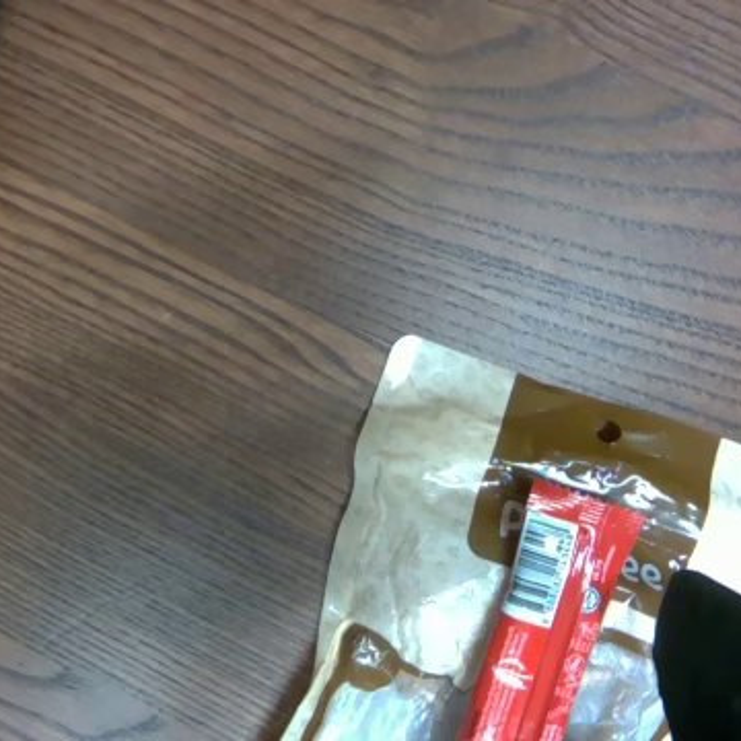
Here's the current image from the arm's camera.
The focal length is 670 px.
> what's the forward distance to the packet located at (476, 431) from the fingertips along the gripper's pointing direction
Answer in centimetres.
around 13.3 cm
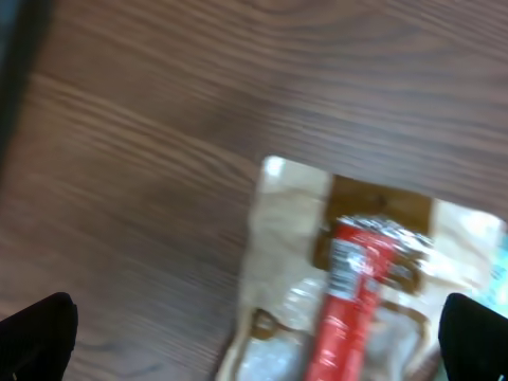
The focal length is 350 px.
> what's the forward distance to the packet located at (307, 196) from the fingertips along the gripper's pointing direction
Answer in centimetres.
around 14.1 cm
